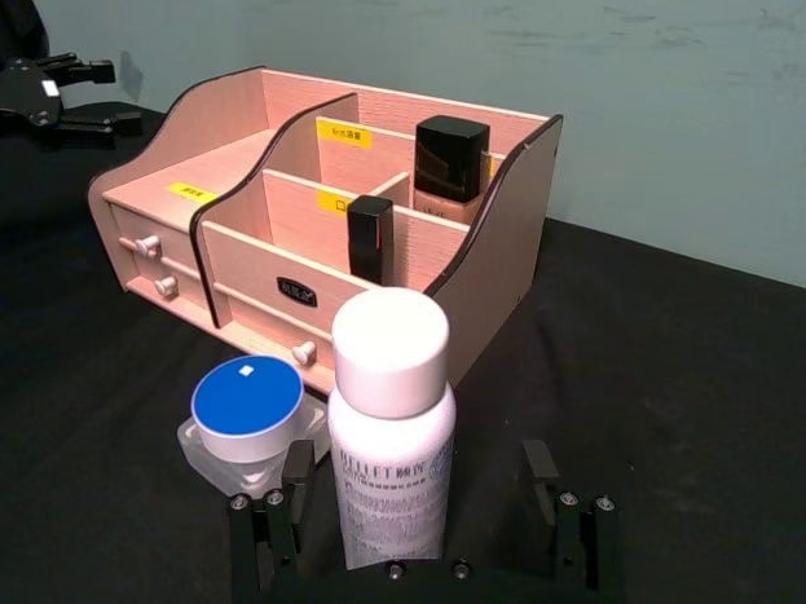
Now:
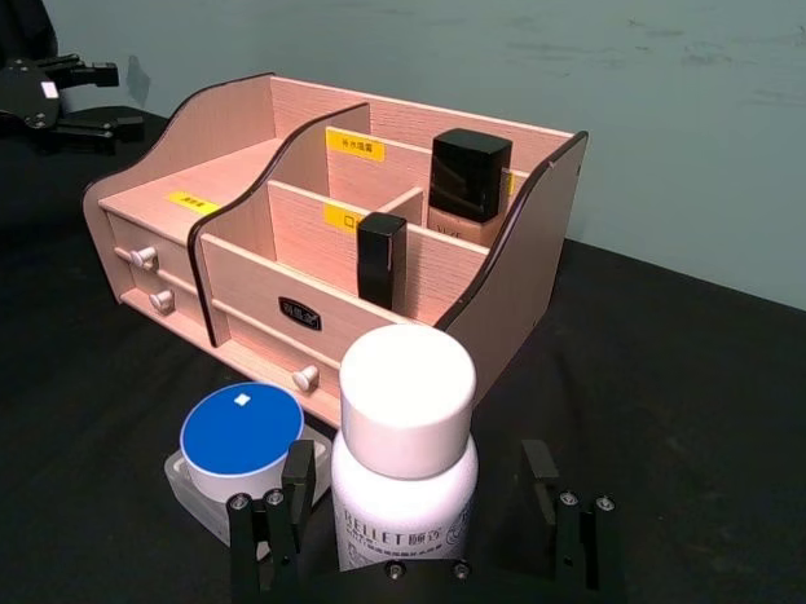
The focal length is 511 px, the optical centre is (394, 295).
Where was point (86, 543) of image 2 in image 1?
[108, 505]
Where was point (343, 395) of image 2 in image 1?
[335, 347]
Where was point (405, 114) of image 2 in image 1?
[391, 103]
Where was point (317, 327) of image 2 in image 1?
[313, 304]
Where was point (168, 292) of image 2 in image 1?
[172, 278]
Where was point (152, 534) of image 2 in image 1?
[167, 496]
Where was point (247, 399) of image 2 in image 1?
[251, 369]
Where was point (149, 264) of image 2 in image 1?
[153, 252]
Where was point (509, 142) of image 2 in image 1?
[486, 127]
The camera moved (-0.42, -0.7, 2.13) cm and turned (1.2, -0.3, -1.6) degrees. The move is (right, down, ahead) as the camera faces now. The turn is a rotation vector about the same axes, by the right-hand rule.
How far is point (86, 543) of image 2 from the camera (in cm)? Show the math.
Match in image 1: (108, 505)
Lens distortion: small
Corrected for the turn = (108, 505) rotated by (-1.2, 0.3, 1.6) degrees = (103, 509)
Shift in y = 509 − 543 = -34 px
Pixels from centre = 509 − 295 = 214 px
Depth = (focal length × move down − pixels from centre × move ahead) ÷ shift = (511 × (-0.7) − 214 × 2.13) ÷ (-34) = (-357.7 − 455.82) ÷ (-34) = -813.52 ÷ (-34) = 23.9 cm
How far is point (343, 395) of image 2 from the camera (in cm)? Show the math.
Match in image 1: (335, 347)
Lens distortion: small
Corrected for the turn = (335, 347) rotated by (-1.2, 0.3, 1.6) degrees = (336, 356)
Shift in y = 356 − 395 = -39 px
Pixels from centre = 356 − 295 = 61 px
Depth = (focal length × move down − pixels from centre × move ahead) ÷ shift = (511 × (-0.7) − 61 × 2.13) ÷ (-39) = (-357.7 − 129.93) ÷ (-39) = -487.63 ÷ (-39) = 12.5 cm
